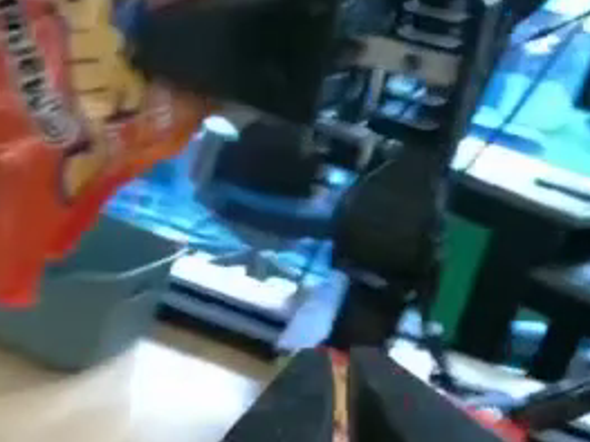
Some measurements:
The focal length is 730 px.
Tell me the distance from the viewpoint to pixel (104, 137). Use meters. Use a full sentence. The camera sees pixel (104, 137) at a depth of 0.196 m.
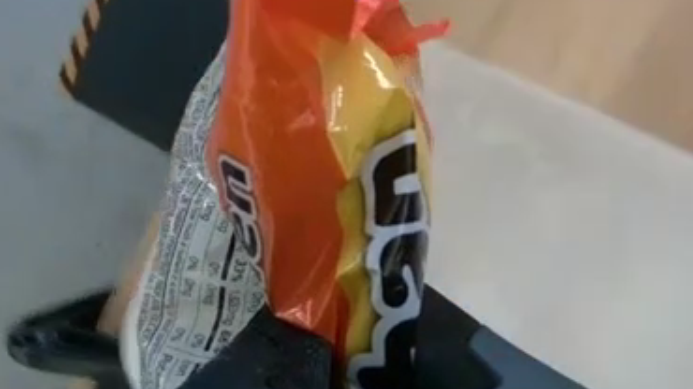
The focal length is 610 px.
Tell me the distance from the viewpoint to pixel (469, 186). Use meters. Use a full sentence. The camera sees pixel (469, 186) at a depth of 0.237 m.
